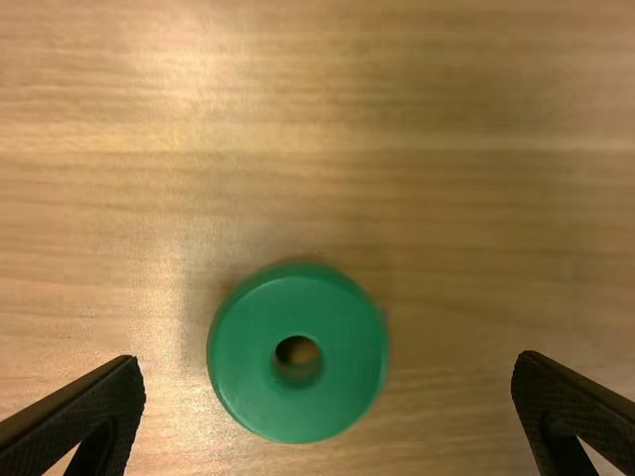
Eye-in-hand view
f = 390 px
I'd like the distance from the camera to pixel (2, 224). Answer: 129 millimetres
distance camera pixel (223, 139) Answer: 130 millimetres
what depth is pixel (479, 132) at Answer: 135 millimetres
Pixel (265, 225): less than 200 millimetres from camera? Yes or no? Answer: yes
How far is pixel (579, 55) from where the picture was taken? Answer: 134 millimetres
